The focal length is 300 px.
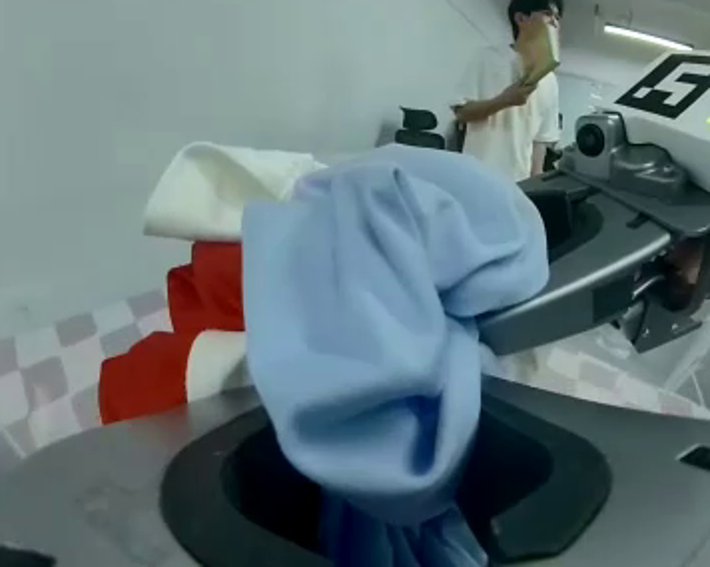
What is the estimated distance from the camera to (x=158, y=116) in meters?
0.95

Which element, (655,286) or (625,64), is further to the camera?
(625,64)

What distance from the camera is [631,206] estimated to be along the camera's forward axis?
0.341ft

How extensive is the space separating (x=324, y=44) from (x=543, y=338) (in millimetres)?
1757

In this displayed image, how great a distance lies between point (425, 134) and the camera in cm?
192.3

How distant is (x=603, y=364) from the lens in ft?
1.60

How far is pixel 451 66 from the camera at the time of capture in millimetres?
2239

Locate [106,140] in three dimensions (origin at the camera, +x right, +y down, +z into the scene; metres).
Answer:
(-0.922, -0.474, 0.854)

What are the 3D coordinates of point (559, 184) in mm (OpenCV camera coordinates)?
(120, -54, 147)

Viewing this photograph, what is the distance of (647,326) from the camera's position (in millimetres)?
132

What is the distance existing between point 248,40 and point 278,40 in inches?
6.44

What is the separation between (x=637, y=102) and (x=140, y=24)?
135.9cm

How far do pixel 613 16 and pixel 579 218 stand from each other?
555.7 cm

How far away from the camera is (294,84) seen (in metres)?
1.31

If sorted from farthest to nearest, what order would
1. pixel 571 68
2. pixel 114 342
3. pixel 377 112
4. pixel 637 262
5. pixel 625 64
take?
pixel 571 68 > pixel 625 64 > pixel 377 112 > pixel 114 342 > pixel 637 262

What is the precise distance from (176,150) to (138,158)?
16.0cm

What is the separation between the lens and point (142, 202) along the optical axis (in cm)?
108.0

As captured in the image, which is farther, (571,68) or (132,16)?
(571,68)

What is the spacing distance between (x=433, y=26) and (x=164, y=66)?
206.3 centimetres

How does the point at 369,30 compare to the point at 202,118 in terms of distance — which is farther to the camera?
the point at 369,30

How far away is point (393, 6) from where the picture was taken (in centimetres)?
144.6

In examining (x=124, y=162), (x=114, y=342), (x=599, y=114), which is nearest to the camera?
(x=599, y=114)

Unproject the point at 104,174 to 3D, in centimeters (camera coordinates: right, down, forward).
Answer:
(-95.1, -36.4, 91.3)
